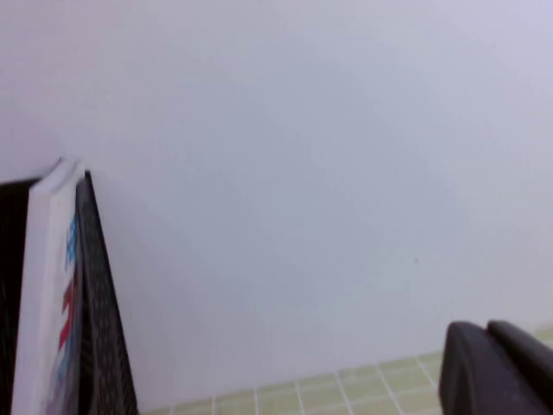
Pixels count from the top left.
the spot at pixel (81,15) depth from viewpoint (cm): 45.7
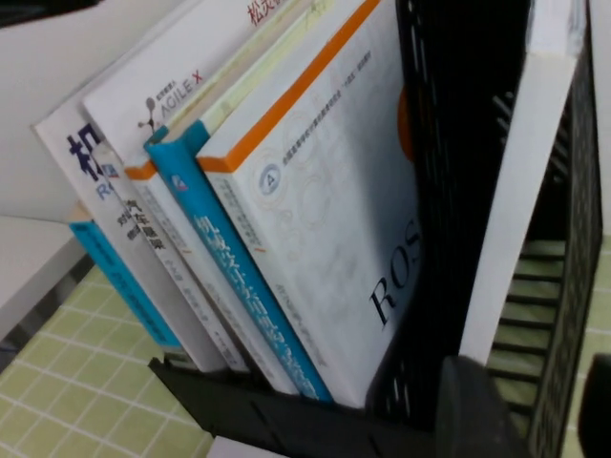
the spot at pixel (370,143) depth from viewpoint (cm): 30.6
